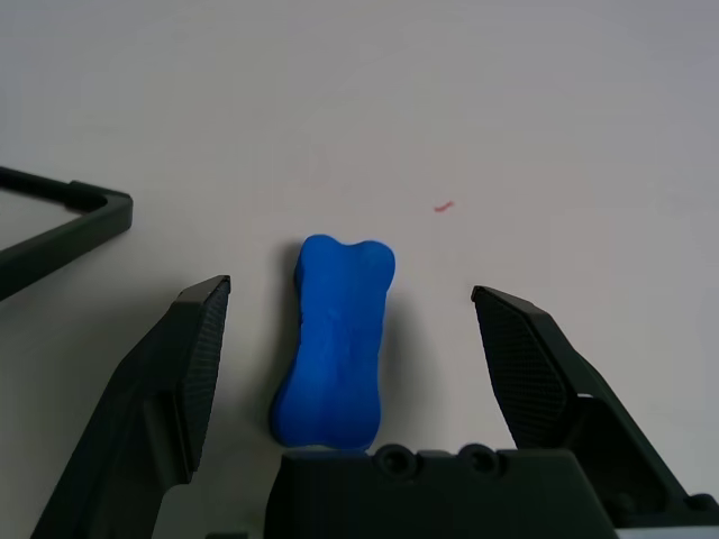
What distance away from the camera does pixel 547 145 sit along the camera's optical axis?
0.210 metres

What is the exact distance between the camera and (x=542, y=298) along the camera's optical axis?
0.179 metres

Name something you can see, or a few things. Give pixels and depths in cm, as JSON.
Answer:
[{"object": "blue eraser", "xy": [335, 341], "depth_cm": 14.5}]

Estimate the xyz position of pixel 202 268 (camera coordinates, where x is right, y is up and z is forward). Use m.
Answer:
(-0.055, 0.000, 0.161)

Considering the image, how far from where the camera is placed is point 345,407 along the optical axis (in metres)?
0.137

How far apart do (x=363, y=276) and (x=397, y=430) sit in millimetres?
54

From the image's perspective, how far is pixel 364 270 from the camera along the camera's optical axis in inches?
6.12

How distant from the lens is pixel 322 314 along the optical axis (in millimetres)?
147

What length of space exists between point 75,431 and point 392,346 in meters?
0.106

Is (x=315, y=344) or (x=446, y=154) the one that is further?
(x=446, y=154)

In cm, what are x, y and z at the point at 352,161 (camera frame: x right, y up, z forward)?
(-0.1, 4.6, 18.8)

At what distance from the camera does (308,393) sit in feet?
0.451

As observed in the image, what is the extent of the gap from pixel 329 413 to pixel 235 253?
2.72 inches

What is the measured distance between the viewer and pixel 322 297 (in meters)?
0.149

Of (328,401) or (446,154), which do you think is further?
(446,154)

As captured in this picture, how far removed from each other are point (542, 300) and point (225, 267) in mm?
125

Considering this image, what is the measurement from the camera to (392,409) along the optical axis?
0.152 meters
